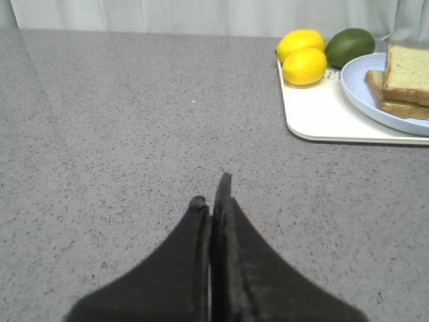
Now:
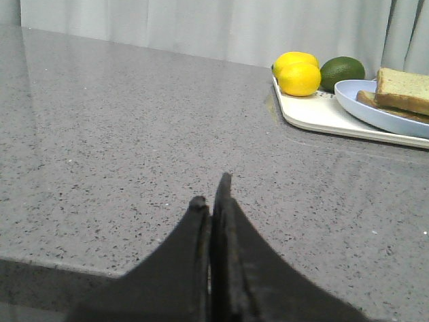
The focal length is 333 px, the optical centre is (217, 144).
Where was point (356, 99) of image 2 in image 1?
[365, 81]
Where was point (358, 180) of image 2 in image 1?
[357, 210]
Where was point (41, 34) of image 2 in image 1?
[39, 35]
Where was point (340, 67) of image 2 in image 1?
[348, 44]
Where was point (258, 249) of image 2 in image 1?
on the gripper
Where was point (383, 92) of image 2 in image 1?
[389, 87]
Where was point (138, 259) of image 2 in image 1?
out of view
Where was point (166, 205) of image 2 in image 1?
hidden
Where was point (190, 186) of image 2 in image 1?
hidden
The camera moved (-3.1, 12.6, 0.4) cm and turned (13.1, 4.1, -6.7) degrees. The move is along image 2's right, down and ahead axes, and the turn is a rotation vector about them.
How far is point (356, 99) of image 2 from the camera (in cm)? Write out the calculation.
In image 1: (365, 81)
Lens distortion: small
Without the rotation = (365, 81) rotated by (-13.1, -4.1, 6.7) degrees = (338, 174)
Parallax in y = 174 − 99 = 75 px
Pixels from centre = 174 − 144 = 30 px
Depth = (focal length × move down − pixels from centre × move ahead) ÷ parallax = (333 × 12.6 − 30 × 0.4) ÷ 75 = (4195.8 − 12) ÷ 75 = 4183.8 ÷ 75 = 55.8 cm
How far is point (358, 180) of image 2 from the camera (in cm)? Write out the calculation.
In image 1: (357, 210)
Lens distortion: small
Without the rotation = (357, 210) rotated by (-13.1, -4.1, 6.7) degrees = (326, 307)
Parallax in y = 307 − 180 = 127 px
Pixels from centre = 307 − 144 = 163 px
Depth = (focal length × move down − pixels from centre × move ahead) ÷ parallax = (333 × 12.6 − 163 × 0.4) ÷ 127 = (4195.8 − 65.2) ÷ 127 = 4130.6 ÷ 127 = 32.5 cm
